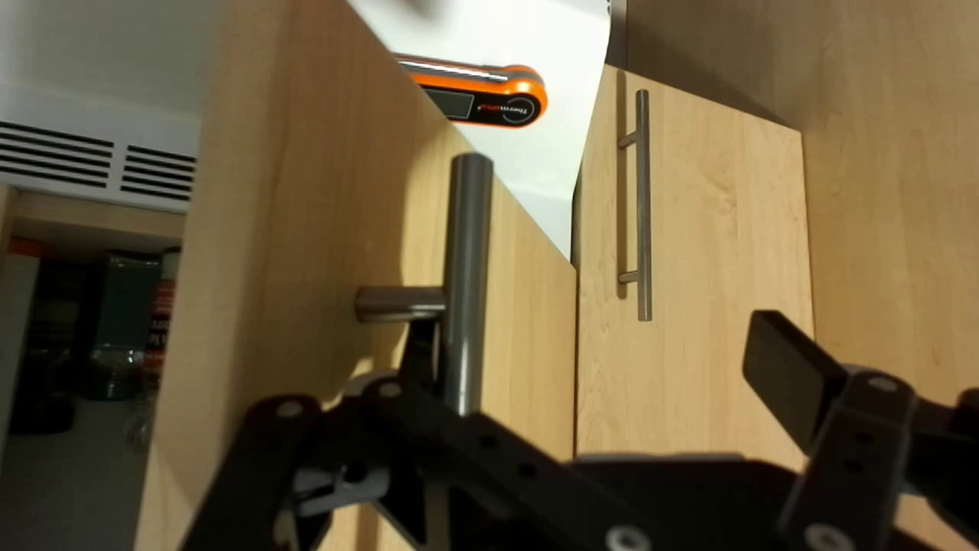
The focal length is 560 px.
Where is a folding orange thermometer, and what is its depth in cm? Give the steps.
Pixel: (484, 94)
Endpoints: (467, 122), (473, 66)
Apparent size = √((473 − 467)² + (122 − 66)²) = 56 px
Physical size ≈ 3.6 cm
Distance from the camera = focal length × physical size ÷ apparent size = 560 × 3.6 ÷ 56 = 36.0 cm
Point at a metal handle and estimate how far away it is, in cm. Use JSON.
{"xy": [637, 276], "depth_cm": 47.7}
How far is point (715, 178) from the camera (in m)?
0.574
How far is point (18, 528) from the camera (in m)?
0.501
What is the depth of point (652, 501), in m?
0.086
